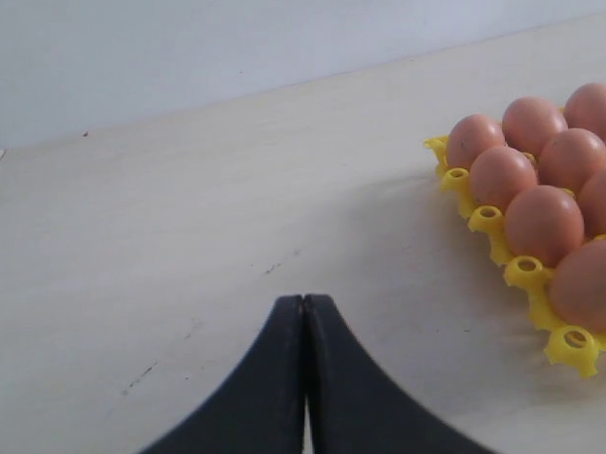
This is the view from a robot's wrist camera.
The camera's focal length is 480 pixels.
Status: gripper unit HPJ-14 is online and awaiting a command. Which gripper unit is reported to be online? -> The gripper unit reported to be online is HPJ-14.
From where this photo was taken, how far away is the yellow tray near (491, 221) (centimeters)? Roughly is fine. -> 30 centimetres
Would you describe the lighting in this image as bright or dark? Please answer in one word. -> Bright
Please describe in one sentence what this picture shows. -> The picture shows a pale, largely empty surface with brown eggs in a yellow holder at the right edge and a dark, pointed gripper at the bottom.
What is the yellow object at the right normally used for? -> It is normally used for holding eggs.
